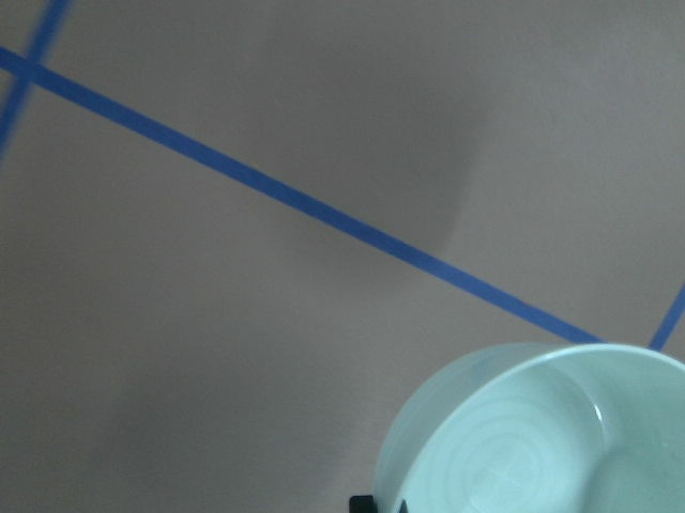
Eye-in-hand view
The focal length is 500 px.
1. In this picture, how far from the camera is the bowl at column 535, row 438, in millimetres?
194
2. In this photo, does pixel column 510, row 82 lie less than 600 mm from the point the shot was taken from? Reply YES or NO.
YES
3. Find the depth of pixel column 158, row 410. I need it in millimetres.
280
